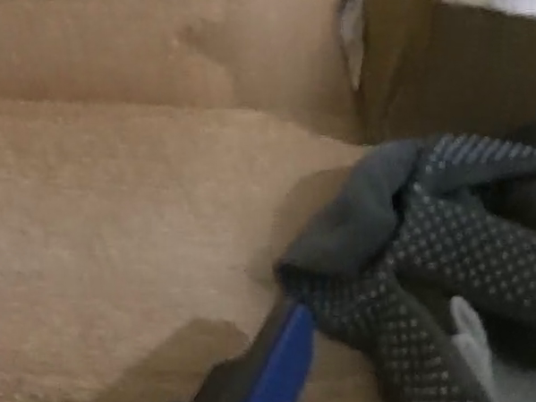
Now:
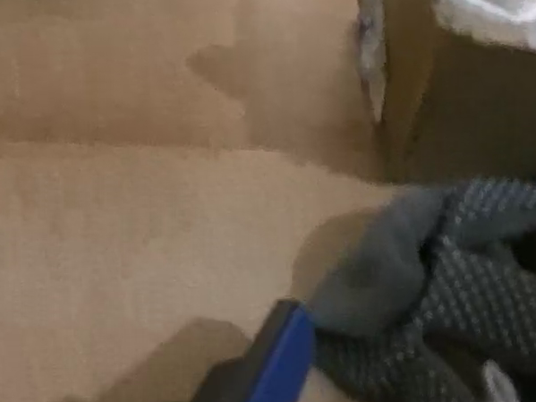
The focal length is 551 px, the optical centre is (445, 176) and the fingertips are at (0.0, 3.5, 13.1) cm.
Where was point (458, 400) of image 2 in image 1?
[427, 333]
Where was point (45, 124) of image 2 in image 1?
[41, 86]
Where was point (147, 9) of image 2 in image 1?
out of view
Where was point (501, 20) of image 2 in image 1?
out of view
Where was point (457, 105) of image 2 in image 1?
[429, 66]
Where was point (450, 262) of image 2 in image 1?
[420, 206]
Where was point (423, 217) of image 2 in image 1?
[396, 166]
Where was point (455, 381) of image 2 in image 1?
[425, 316]
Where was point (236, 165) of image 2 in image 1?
[222, 123]
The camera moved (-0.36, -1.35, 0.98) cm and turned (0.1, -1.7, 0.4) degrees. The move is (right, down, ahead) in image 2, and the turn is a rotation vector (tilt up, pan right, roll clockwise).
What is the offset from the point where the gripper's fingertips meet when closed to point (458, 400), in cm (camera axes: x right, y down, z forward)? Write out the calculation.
Match in image 1: (427, 333)
Lens distortion: too large to triangulate
Estimated depth ~ 11.8 cm
Right of the camera ~ 0.3 cm
Down from the camera ~ 5.1 cm
Offset = (right, down, depth) - fingertips = (0.3, 5.1, 11.8) - (0.0, 3.5, 13.1) = (0.3, 1.6, -1.3) cm
Between the fingers? maybe
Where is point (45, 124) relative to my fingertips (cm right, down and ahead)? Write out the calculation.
Match in image 1: (41, 86)
Lens distortion: too large to triangulate
Estimated depth ~ 15.4 cm
Right of the camera ~ -14.0 cm
Down from the camera ~ -1.8 cm
Offset = (right, down, depth) - fingertips = (-14.0, -1.8, 15.4) - (0.0, 3.5, 13.1) = (-14.0, -5.3, 2.3) cm
Between the fingers? no
